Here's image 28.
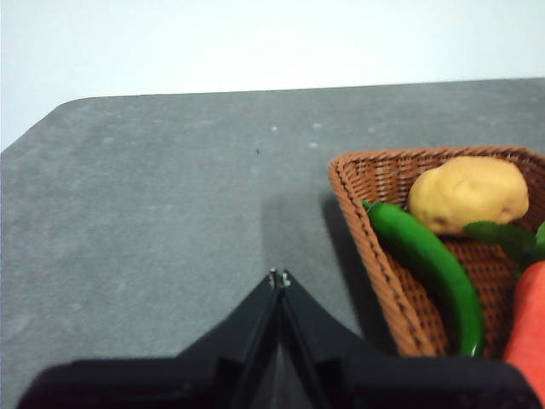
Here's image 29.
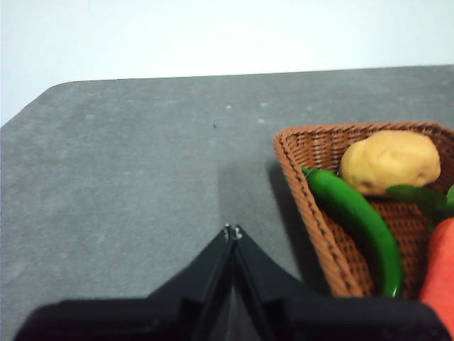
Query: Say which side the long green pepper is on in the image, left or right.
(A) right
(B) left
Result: (A)
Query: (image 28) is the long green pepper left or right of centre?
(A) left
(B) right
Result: (B)
